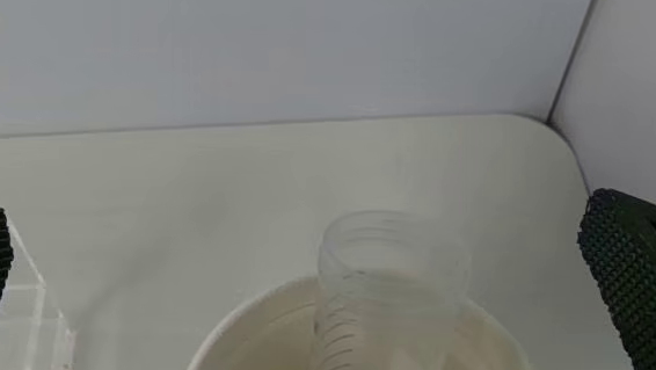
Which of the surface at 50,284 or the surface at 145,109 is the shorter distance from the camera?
The surface at 50,284
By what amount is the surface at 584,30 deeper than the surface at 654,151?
5.3 cm
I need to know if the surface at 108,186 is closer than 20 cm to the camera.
No
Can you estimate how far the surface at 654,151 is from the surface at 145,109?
19.4 cm
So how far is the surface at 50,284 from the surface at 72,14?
10.3 cm
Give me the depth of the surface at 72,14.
27.9 cm
